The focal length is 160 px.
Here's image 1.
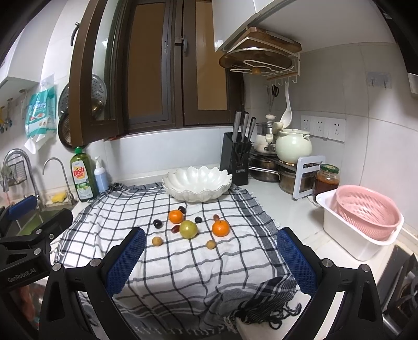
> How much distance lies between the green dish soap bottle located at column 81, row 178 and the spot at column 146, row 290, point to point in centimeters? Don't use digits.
Fifty-eight centimetres
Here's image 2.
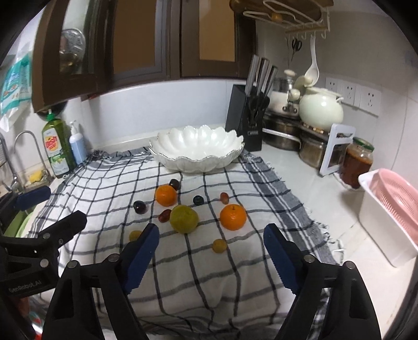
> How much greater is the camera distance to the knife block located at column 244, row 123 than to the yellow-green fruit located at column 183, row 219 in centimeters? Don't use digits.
Twenty-five centimetres
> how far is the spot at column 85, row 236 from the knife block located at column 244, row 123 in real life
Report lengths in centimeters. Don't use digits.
Fifty-four centimetres
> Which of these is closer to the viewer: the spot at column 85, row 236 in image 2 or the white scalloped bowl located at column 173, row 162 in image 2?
The spot at column 85, row 236 in image 2
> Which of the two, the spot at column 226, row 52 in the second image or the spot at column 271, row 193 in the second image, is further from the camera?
The spot at column 226, row 52 in the second image
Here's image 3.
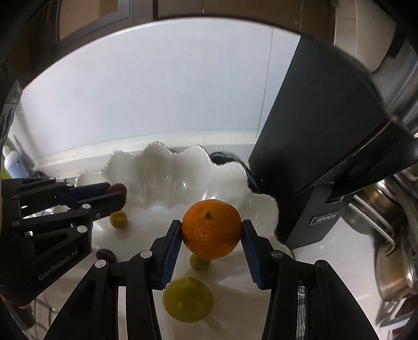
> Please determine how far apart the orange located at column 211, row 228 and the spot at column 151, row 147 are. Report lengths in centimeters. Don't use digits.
Seventeen centimetres
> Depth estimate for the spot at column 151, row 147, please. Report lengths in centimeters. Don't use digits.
Twenty-two centimetres
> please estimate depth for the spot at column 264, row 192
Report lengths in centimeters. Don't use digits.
Twenty-one centimetres
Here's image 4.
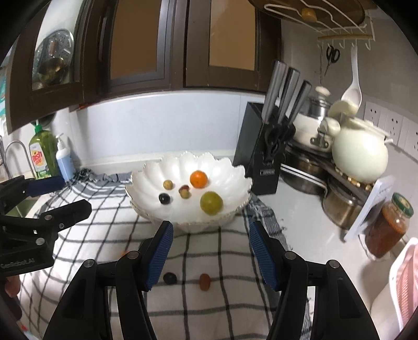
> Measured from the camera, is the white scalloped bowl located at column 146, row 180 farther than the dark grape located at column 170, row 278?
Yep
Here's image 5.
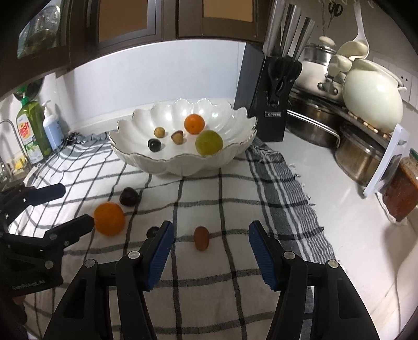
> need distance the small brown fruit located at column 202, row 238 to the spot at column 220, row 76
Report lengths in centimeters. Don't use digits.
Forty-four centimetres
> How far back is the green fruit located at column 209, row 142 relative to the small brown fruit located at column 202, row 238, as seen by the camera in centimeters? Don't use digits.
Nine centimetres
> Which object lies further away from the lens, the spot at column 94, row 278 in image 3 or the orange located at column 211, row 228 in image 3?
The orange located at column 211, row 228 in image 3
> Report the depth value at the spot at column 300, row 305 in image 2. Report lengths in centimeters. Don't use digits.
Four centimetres
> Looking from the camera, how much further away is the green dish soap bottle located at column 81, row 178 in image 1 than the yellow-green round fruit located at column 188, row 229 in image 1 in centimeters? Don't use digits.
Sixteen centimetres
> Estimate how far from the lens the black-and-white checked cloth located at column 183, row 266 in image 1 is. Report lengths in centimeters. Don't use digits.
Thirty-two centimetres
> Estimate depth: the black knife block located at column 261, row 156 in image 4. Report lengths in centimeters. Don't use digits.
Thirty-eight centimetres
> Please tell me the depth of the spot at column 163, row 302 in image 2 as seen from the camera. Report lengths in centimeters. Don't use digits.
Sixteen centimetres
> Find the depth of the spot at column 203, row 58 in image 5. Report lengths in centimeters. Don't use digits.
Thirty-six centimetres
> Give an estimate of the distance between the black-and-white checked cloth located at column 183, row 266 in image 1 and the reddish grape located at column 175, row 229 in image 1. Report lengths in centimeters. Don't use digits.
Thirteen centimetres
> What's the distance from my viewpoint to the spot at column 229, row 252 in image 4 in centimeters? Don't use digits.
Twenty-seven centimetres
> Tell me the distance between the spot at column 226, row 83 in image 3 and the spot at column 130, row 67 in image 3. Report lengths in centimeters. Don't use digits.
Fourteen centimetres
